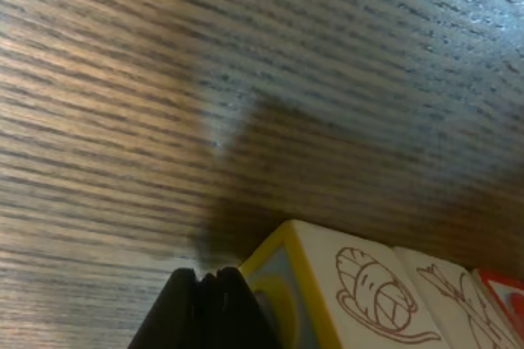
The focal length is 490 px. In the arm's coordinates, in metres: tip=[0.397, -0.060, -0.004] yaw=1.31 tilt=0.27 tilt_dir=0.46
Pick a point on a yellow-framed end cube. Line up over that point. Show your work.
Yellow-framed end cube: at (333, 298)
Spot straight below the gripper: (200, 251)
Error right in the image ≈ 0.021 m
Error up in the image ≈ 0.007 m, after correcting for the viewing angle (in raw pixels, the point is below the landing spot)
Image right, in the arm's axes = (cos(yaw), sin(yaw)) = (cos(1.31), sin(1.31)) = (0.258, 0.966)
Image up, in the arm's axes = (-sin(yaw), cos(yaw)) = (-0.966, 0.258)
Move = error right × image right + error up × image up = 0.021 × (0.258, 0.966) + 0.007 × (-0.966, 0.258) = (-0.001, 0.022) m
Target = tip + move = (0.397, -0.060) + (-0.001, 0.022) = (0.396, -0.038) m
Distance to move = √((-0.001)² + 0.022²) = 0.022 m
Lined up before the move (within 0.02 m)? 0.022 ≥ 0.02, so no
